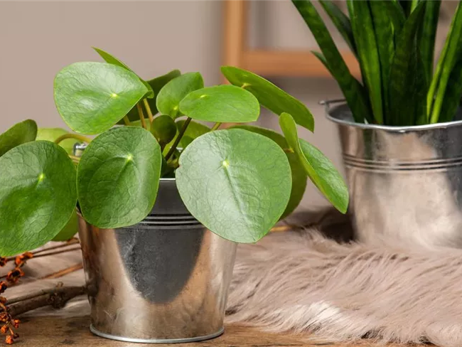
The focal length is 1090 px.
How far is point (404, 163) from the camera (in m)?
1.05
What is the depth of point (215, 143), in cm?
78.1
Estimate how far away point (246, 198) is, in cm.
76.9
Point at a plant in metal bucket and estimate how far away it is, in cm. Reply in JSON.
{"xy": [146, 154], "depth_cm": 79.1}
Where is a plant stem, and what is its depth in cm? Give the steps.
Position in the image: (178, 139)
Endpoints: (166, 159), (190, 117)
Span in pixels = √((190 − 166)² + (159 − 117)²) = 48 px
Real span ≈ 3.6 cm
Distance from the camera = focal length × real span ÷ span in pixels = 1090 × 3.6 ÷ 48 = 81.8 cm
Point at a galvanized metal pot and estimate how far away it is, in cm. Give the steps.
Position in the image: (158, 275)
Endpoints: (87, 279), (232, 272)
Span in pixels = √((232 − 87)² + (279 − 272)²) = 145 px
Real span ≈ 11.2 cm
Distance from the camera = focal length × real span ÷ span in pixels = 1090 × 11.2 ÷ 145 = 84.2 cm
